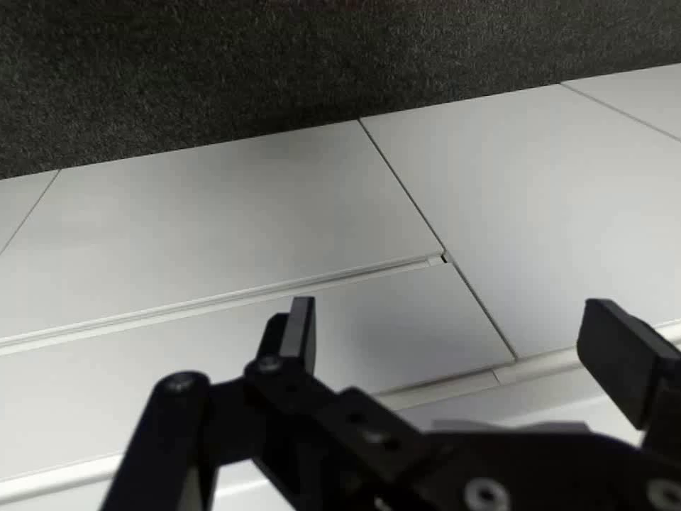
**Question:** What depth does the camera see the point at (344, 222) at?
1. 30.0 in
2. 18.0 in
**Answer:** 1. 30.0 in

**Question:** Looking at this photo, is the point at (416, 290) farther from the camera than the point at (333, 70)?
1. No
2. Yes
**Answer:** 1. No

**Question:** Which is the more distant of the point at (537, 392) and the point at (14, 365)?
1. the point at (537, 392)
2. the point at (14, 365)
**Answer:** 2. the point at (14, 365)

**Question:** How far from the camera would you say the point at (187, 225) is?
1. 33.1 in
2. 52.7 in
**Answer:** 1. 33.1 in

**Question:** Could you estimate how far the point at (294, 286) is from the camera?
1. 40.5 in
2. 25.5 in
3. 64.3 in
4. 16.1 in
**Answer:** 2. 25.5 in

